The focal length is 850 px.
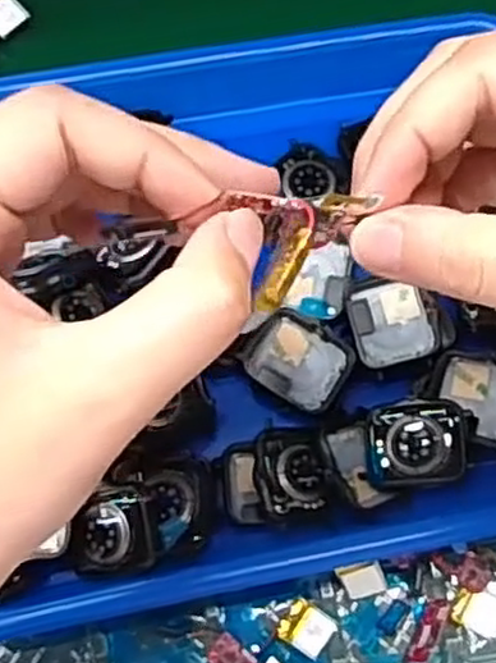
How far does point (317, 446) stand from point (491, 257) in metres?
0.172

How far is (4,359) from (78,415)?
1.7 centimetres

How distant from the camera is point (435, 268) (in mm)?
194

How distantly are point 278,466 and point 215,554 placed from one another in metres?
0.044

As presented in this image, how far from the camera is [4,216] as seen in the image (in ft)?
0.572

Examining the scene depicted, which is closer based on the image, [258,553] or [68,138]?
[68,138]

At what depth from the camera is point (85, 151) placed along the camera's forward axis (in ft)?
0.593

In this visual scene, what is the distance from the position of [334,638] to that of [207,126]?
23.9 cm

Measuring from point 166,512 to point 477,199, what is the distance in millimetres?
174

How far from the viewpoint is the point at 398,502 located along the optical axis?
35.3 centimetres

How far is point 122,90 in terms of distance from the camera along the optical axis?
40.6 cm

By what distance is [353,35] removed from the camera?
1.390 feet

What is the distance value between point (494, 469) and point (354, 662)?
0.334ft

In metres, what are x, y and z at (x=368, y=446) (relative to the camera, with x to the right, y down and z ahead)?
(0.051, 0.049, 0.355)

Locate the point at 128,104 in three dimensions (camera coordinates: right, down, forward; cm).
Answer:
(-5.3, -10.0, 40.6)

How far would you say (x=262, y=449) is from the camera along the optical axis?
34.9 centimetres

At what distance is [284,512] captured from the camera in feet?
1.110

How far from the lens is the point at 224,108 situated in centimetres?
41.7

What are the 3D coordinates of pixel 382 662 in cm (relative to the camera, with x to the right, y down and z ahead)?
(5.7, 14.1, 34.5)
